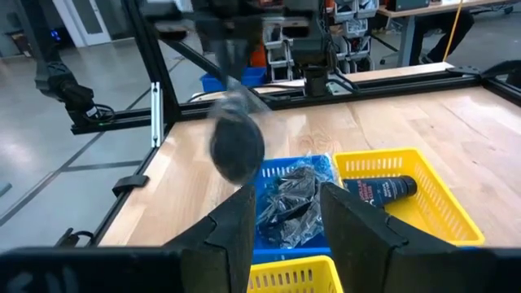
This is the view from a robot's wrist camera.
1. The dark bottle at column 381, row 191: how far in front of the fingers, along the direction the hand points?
18.9 centimetres
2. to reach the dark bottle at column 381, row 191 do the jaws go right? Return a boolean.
True
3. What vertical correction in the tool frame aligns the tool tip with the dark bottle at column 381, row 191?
Down by 11.0 centimetres
